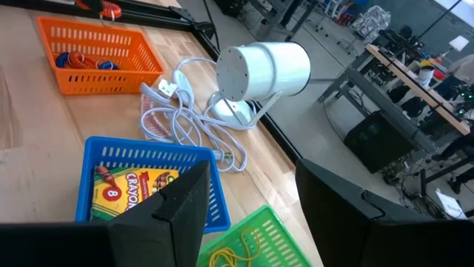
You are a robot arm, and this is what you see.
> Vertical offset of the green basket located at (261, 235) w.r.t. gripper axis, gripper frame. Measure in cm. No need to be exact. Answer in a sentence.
According to the wrist camera, the green basket located at (261, 235) sits relative to the claw's center line at 19cm down.
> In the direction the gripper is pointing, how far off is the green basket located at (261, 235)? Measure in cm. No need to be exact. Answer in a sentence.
The gripper's remaining advance to be level with the green basket located at (261, 235) is 16cm.
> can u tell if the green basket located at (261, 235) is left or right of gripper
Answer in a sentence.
To grasp the green basket located at (261, 235), the jaws have to slide right.
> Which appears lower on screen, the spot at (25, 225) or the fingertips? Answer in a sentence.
In the picture, the spot at (25, 225) appears lower than the fingertips.
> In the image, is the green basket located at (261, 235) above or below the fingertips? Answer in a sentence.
In the image, the green basket located at (261, 235) is below the fingertips.
